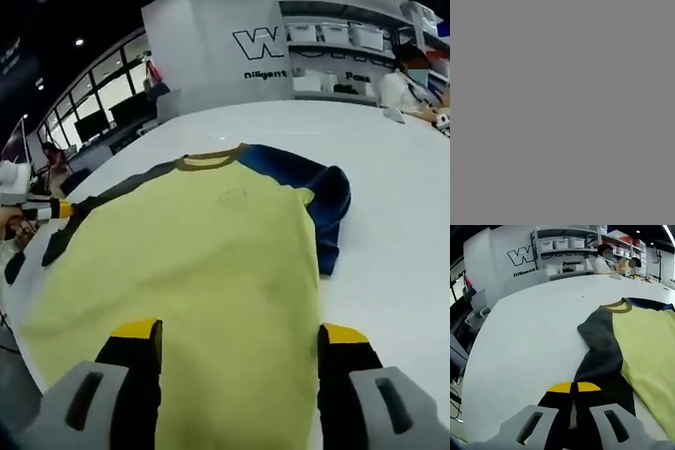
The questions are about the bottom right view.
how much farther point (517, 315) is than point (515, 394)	22.4 centimetres
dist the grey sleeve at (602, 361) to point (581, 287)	49.2 centimetres
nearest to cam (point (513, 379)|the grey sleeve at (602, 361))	the grey sleeve at (602, 361)
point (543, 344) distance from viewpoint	21.4 centimetres
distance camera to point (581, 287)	50.7 centimetres
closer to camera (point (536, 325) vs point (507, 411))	point (507, 411)
